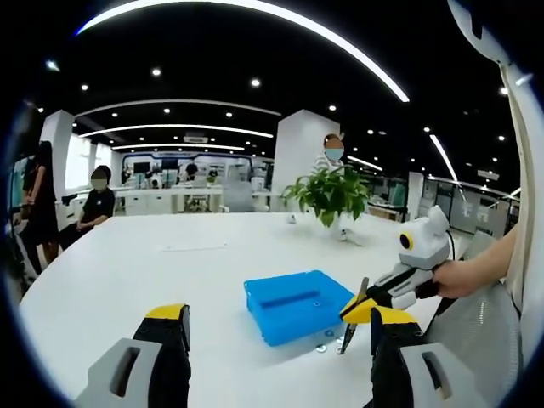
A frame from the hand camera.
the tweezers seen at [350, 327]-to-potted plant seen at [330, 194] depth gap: 0.48 m
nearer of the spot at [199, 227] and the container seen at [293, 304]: the container seen at [293, 304]
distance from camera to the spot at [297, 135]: 3.06 m
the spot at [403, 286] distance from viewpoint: 0.18 m
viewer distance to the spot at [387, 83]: 1.51 m
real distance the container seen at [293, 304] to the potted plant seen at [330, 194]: 0.47 m
